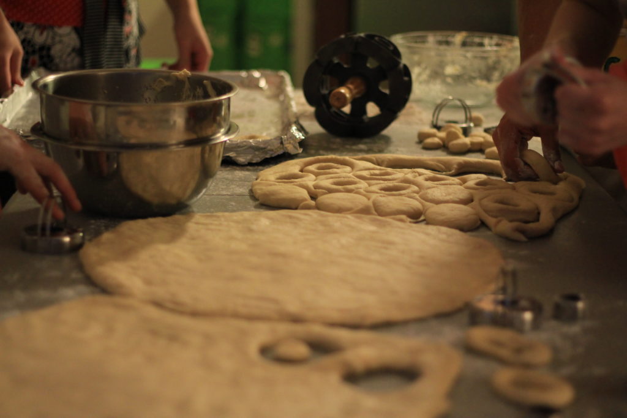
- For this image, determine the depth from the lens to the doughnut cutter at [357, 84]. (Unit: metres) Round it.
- 1.68 metres
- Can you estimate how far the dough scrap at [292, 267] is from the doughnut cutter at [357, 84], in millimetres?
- 546 millimetres
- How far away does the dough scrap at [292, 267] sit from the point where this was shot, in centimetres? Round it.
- 121 centimetres
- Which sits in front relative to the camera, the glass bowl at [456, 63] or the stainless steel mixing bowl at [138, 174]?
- the stainless steel mixing bowl
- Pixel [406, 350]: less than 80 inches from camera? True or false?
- true
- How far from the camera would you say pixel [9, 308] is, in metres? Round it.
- 1.14 metres
